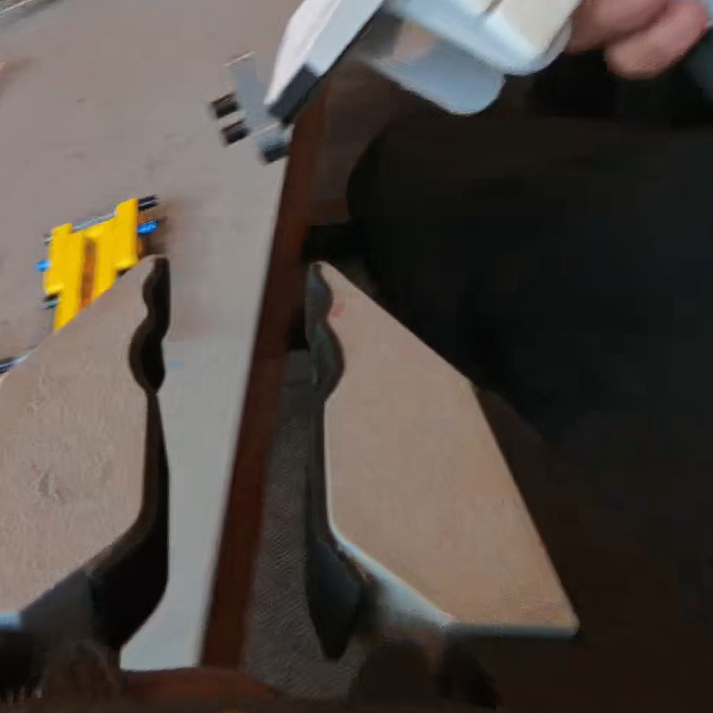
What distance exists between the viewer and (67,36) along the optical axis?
1.196 feet

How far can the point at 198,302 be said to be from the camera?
226 mm

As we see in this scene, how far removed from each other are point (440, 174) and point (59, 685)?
331mm

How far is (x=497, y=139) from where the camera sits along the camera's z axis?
1.146 ft

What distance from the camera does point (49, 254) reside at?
0.852 feet

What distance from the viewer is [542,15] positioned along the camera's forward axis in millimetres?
162

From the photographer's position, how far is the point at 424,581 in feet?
0.233

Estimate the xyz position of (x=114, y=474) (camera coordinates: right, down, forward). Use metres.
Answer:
(-0.032, 0.015, 0.076)

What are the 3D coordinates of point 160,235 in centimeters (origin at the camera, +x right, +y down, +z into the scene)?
(-8.5, -5.2, 24.9)

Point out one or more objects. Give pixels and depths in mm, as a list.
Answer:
- grey table (63, 147): 300 mm
- yellow beam assembly (91, 266): 236 mm

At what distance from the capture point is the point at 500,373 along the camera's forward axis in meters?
0.305

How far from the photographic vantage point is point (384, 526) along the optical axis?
7.6 cm
